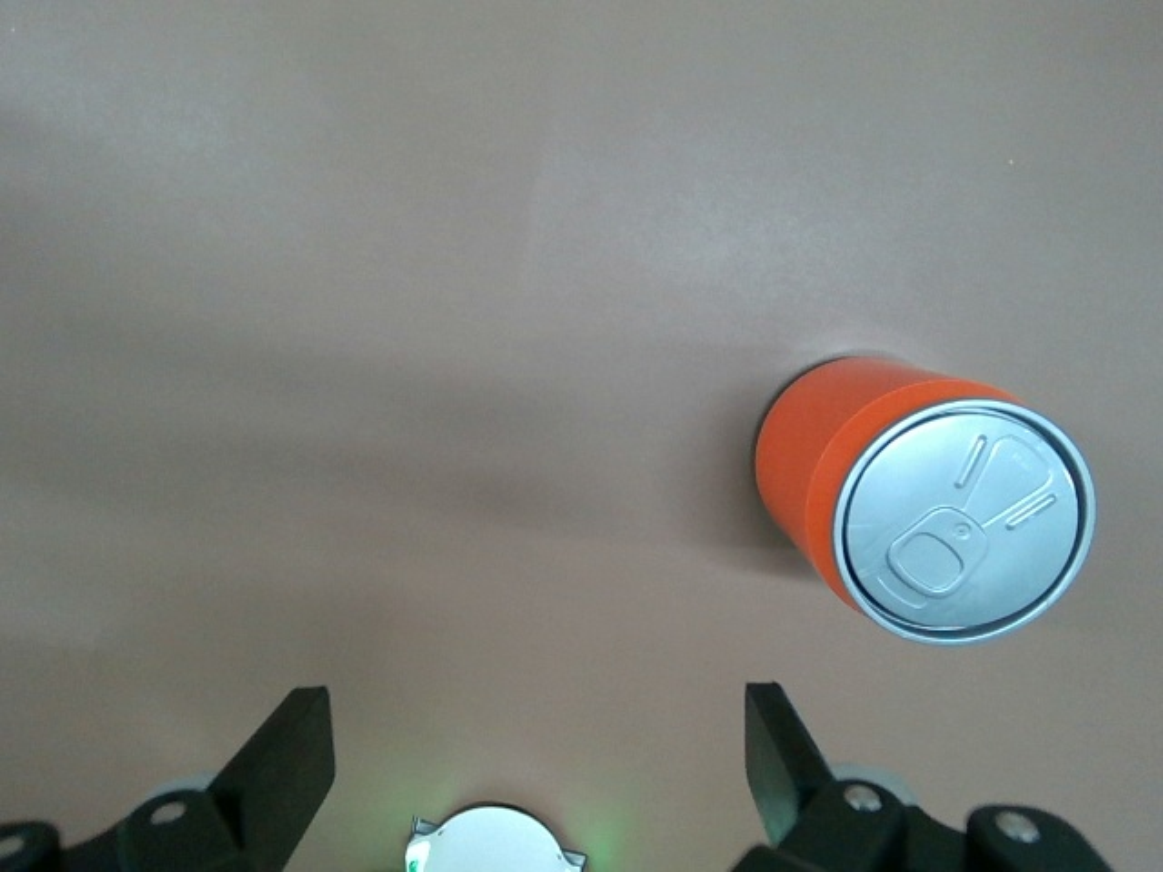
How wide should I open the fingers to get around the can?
Approx. 16.7 cm.
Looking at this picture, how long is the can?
Approx. 25.7 cm.
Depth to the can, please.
Approx. 44.8 cm.
